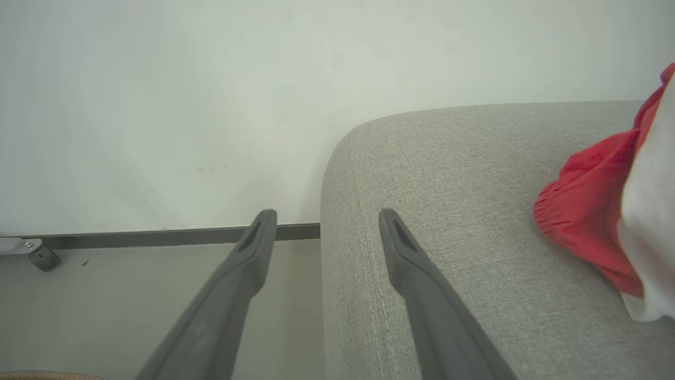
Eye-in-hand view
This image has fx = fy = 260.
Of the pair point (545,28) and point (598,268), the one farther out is point (545,28).
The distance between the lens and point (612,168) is 5in.
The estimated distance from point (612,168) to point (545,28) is 14in.
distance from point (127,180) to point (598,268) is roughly 27in
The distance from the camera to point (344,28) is 13in.
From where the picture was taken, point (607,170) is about 5in away.
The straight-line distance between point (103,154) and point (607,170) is 26in.
